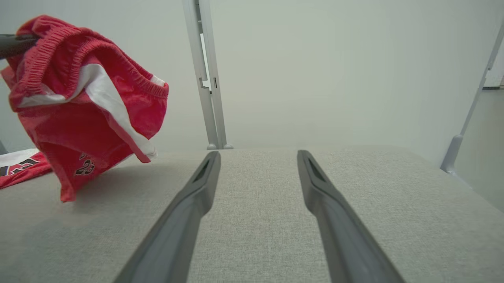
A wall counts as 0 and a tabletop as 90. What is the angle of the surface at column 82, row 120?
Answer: ~19 deg
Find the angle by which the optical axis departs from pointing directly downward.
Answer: ~65 deg
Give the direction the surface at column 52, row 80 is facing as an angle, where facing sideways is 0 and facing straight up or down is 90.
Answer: ~11 deg
